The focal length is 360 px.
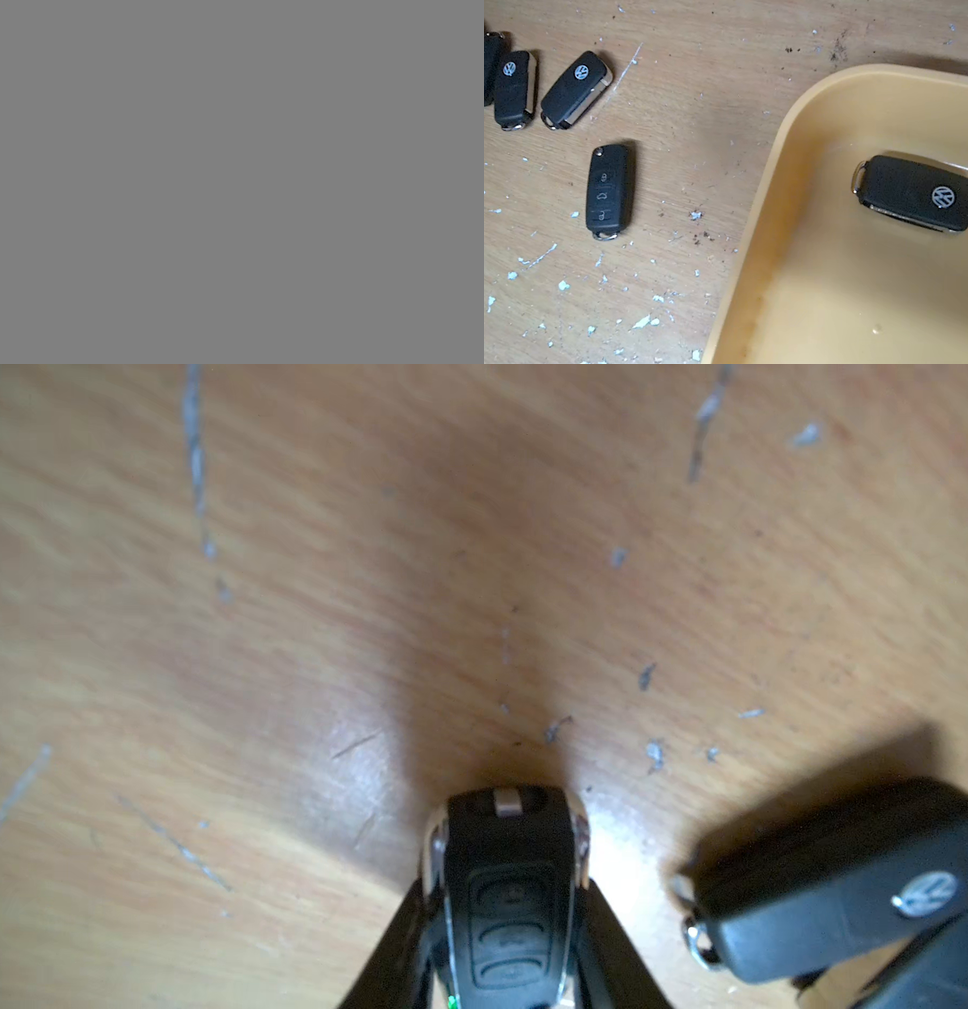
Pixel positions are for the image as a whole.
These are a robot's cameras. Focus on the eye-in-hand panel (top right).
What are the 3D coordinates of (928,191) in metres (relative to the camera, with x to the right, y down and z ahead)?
(0.122, 0.006, 0.213)

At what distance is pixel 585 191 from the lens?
0.296m

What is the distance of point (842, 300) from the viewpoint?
223mm

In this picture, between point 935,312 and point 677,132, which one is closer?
point 935,312

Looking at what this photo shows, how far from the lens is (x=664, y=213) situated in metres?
0.272

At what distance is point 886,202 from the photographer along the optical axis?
8.53 inches

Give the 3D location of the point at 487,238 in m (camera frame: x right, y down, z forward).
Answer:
(-0.206, 0.046, 0.307)

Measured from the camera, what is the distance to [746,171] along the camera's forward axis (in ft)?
0.872

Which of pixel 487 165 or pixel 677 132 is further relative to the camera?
pixel 487 165

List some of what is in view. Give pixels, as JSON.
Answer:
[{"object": "yellow storage box", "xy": [764, 210]}]

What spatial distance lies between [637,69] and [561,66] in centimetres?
7.9

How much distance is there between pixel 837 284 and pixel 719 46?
7.80 inches

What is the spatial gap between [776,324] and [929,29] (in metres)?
0.222

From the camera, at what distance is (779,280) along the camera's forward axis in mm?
235

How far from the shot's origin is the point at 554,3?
368 millimetres

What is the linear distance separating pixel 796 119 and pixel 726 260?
4.08 inches

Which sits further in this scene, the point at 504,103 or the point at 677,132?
the point at 504,103

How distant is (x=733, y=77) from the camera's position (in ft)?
0.959
